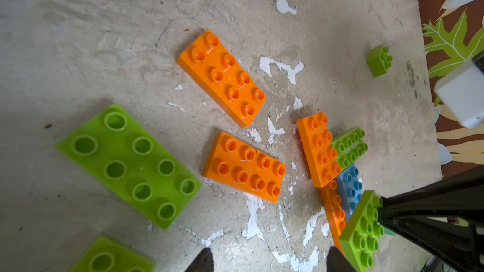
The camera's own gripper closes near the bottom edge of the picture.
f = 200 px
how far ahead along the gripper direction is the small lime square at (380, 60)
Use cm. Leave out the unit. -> 26.1
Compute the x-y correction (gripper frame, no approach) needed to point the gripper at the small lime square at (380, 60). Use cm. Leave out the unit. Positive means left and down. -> -16.4, -6.2
